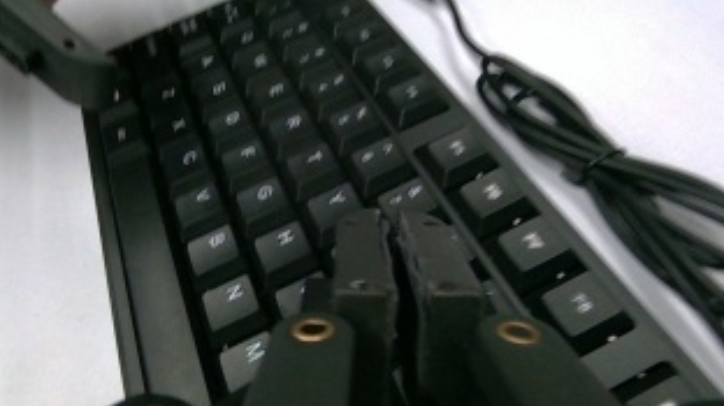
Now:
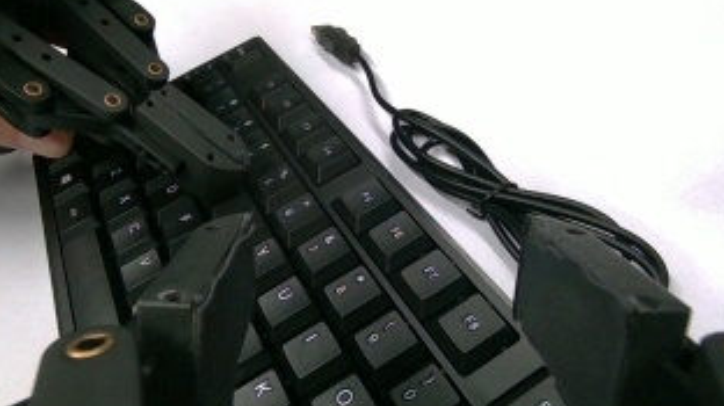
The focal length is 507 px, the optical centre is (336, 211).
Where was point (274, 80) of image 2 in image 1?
[350, 6]
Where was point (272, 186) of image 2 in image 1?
[347, 126]
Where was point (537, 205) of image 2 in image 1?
[649, 177]
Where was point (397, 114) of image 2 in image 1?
[488, 58]
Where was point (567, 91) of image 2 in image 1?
[681, 50]
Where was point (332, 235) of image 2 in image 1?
[418, 188]
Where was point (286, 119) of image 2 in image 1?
[363, 52]
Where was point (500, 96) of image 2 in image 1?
[601, 48]
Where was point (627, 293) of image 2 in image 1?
on the gripper
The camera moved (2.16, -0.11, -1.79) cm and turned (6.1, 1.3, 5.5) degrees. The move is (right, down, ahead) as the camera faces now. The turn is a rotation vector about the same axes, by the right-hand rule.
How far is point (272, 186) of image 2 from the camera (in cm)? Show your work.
Same point in image 1: (347, 126)
Lens distortion: small
Corrected for the turn = (347, 126) rotated by (-6.1, -1.3, -5.5) degrees = (330, 181)
Disparity in x = 330 - 272 = 58 px
Pixels from centre = 330 - 336 = -6 px
Depth = (focal length * move right - pixels from centre * move ahead) / disparity = (507 * 2.16 - (-6) * (-1.79)) / 58 = (1095.12 - 10.74) / 58 = 1084.38 / 58 = 18.7 cm
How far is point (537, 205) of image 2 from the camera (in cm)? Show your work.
Same point in image 1: (649, 177)
Lens distortion: small
Corrected for the turn = (649, 177) rotated by (-6.1, -1.3, -5.5) degrees = (630, 202)
Disparity in x = 630 - 537 = 93 px
Pixels from centre = 630 - 336 = 294 px
Depth = (focal length * move right - pixels from centre * move ahead) / disparity = (507 * 2.16 - 294 * (-1.79)) / 93 = (1095.12 - (-526.26)) / 93 = 1621.38 / 93 = 17.4 cm
